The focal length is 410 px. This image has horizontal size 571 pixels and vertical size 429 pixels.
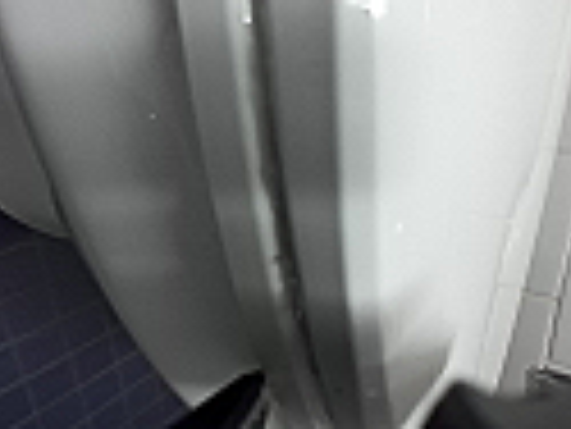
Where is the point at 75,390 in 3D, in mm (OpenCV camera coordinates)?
(-268, 226, 541)

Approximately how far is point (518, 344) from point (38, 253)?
551mm

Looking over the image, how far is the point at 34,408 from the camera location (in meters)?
0.504

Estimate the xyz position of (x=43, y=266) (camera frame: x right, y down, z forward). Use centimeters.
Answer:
(-27.8, 6.1, 49.3)

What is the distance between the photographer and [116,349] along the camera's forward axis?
22.86 inches

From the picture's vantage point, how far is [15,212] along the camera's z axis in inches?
17.40

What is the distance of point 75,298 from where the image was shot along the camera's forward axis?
0.527 m

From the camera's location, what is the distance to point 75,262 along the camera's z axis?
1.716 feet

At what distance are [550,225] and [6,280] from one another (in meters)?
0.569

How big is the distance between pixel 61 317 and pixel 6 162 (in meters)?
0.223

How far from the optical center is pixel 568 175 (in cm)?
35.8

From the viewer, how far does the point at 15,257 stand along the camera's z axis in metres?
0.470

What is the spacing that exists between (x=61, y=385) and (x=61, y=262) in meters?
0.157

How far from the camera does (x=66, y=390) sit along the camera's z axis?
0.531 meters

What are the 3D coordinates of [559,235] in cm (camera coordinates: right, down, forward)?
(26.6, 2.0, 37.6)

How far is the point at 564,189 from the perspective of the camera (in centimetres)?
36.4
